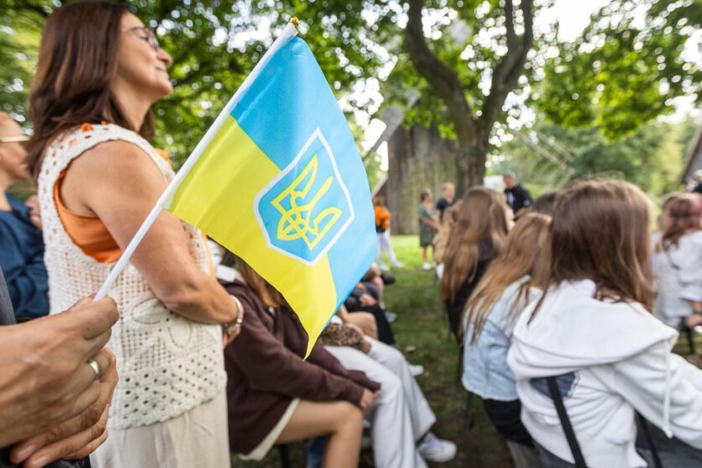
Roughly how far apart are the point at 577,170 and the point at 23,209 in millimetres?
30533

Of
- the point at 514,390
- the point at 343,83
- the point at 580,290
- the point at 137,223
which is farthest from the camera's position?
the point at 343,83

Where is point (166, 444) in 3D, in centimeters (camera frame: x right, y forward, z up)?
(-56, 118, -64)

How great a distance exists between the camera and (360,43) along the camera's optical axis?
22.1 ft

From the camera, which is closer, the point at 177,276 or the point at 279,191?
the point at 279,191

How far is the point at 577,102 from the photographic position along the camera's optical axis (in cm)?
864

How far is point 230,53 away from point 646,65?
7.63 metres

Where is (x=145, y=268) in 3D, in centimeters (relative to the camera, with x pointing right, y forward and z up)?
(-55, 106, -9)

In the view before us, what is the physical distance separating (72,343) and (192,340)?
0.70 metres

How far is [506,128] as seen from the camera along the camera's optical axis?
895cm

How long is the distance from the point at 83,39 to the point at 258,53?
621cm

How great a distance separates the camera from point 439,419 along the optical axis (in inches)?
123

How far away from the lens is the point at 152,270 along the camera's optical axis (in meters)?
1.07

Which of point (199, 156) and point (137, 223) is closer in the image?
point (199, 156)

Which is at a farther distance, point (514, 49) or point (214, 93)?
point (214, 93)

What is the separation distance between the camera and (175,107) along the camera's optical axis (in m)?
7.67

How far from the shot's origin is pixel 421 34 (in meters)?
5.55

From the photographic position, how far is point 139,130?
1.39 metres

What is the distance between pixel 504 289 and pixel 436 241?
3.58 m

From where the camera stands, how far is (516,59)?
5.89 metres

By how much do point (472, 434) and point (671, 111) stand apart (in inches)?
365

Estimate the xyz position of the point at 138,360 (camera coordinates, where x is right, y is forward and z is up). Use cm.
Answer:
(-60, 112, -36)

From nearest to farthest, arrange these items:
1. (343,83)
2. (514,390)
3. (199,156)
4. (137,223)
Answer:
(199,156)
(137,223)
(514,390)
(343,83)
